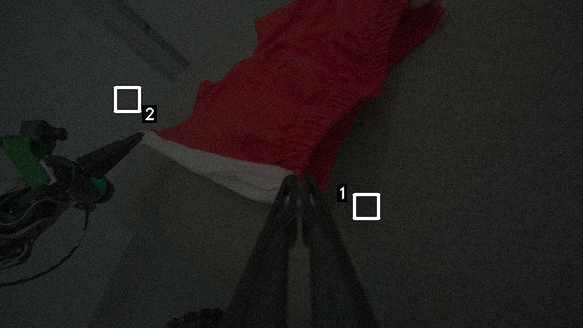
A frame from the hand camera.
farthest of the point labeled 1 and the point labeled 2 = The point labeled 2.
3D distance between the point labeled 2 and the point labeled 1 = 100.8cm.
